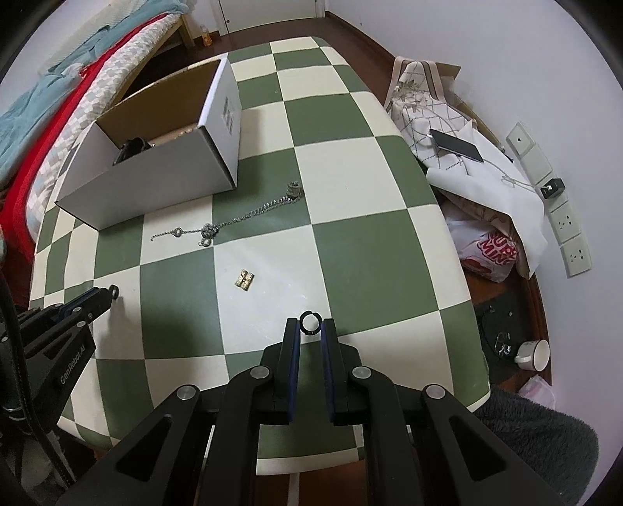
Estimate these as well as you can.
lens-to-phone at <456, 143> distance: 48.6 centimeters
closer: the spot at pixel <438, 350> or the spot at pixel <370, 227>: The spot at pixel <438, 350>
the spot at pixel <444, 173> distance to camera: 45.9 centimeters
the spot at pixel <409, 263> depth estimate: 16.2 centimeters
